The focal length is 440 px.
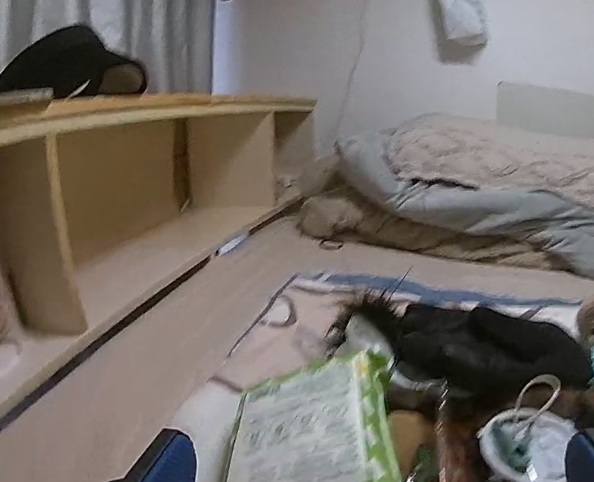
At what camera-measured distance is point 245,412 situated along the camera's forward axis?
0.295 metres

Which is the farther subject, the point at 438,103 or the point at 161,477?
the point at 438,103

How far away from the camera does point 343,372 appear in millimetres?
290

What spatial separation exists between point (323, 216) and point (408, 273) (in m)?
0.246

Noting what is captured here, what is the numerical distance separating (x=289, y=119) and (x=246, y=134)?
1.106 ft

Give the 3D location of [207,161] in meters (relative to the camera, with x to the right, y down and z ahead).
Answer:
(-0.241, -0.212, 1.147)

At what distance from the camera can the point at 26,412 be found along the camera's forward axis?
0.380 metres

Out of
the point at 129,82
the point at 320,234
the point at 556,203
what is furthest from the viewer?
the point at 320,234

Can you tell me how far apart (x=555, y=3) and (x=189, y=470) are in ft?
4.793

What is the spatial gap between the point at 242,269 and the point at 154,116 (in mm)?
304

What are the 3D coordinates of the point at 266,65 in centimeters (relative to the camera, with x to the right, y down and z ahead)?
(-11.7, -58.3, 138.7)

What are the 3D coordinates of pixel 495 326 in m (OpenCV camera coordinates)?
(0.176, 0.074, 0.361)

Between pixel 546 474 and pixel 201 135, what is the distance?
1.084 meters

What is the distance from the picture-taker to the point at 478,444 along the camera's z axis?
294 millimetres

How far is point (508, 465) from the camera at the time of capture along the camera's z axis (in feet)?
0.798

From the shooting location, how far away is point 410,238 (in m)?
0.902

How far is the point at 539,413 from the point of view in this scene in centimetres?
26.9

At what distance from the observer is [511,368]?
1.057 ft

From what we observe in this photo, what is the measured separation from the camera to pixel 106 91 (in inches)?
21.39

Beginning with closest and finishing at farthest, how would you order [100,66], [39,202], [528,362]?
[528,362], [39,202], [100,66]

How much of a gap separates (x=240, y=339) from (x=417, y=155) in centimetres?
60.2

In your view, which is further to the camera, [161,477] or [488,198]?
[488,198]
